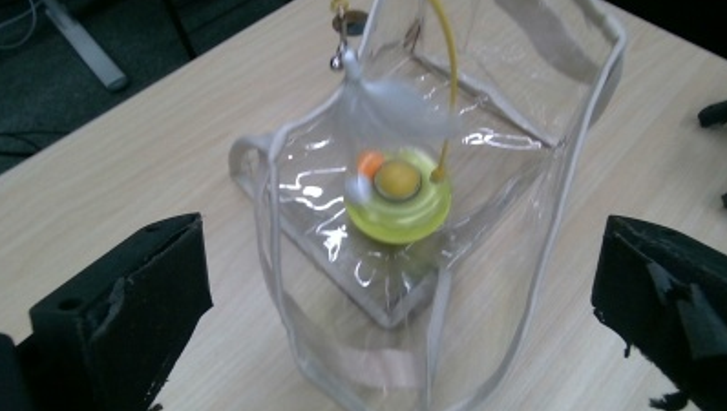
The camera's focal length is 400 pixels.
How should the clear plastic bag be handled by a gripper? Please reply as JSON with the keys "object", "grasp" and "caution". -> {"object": "clear plastic bag", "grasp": "pinch the pale edging gently", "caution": "the thin plastic is flexible and may fold or snag, so move slowly"}
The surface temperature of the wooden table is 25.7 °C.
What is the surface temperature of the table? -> 25.7 °C
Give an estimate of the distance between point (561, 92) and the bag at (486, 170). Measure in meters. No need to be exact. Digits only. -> 0.14
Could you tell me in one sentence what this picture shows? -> A clear plastic bag with pale edging sits open on a light wooden table between two dark gripper fingers, with a round yellow-green object and a yellow cord in view.
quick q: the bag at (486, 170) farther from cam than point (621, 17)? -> nope
